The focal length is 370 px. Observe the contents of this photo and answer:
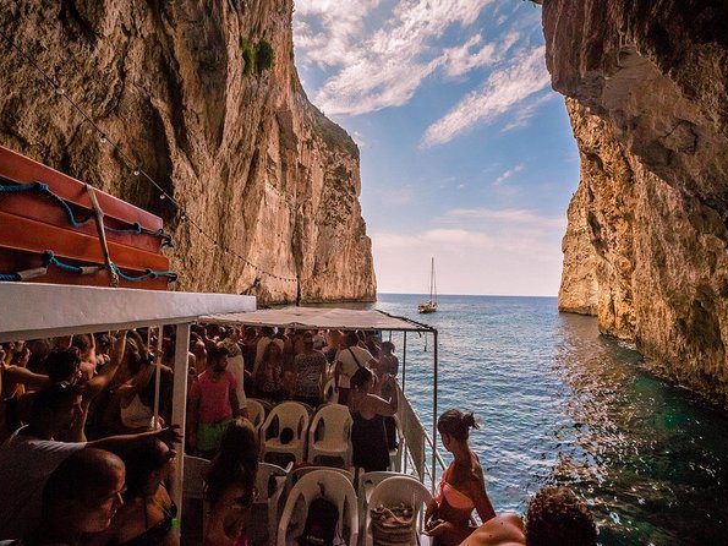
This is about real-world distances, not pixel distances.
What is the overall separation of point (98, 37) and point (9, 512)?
11.6 m

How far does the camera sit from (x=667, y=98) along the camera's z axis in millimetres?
8614

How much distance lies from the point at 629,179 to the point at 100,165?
83.6ft

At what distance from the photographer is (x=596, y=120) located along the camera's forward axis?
71.0ft

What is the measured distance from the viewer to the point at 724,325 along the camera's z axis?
11706 mm

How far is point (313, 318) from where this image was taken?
16.5 feet

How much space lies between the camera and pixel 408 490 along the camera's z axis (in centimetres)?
357

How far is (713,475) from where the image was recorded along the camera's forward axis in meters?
8.21

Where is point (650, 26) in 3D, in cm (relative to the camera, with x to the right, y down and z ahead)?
(508, -438, 661)

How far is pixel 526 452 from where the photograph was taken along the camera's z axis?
32.5 feet

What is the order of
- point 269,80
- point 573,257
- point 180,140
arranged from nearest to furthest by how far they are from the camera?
1. point 180,140
2. point 269,80
3. point 573,257

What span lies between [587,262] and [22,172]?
68.1 m

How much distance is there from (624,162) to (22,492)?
85.1 ft

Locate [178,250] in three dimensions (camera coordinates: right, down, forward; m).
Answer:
(-7.09, -0.86, 13.98)

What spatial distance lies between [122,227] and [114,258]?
0.43m

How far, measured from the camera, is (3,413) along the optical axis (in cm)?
267

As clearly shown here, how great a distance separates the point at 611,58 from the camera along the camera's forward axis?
852 cm

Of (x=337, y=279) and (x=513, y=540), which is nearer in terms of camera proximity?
(x=513, y=540)

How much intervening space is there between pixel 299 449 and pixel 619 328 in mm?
35355

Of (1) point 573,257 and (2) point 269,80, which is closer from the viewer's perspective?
(2) point 269,80

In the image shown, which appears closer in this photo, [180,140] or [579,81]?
[579,81]

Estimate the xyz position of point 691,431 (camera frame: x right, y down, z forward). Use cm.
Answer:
(947, 458, 1077)

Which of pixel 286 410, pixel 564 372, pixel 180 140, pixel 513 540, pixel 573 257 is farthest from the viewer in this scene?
pixel 573 257
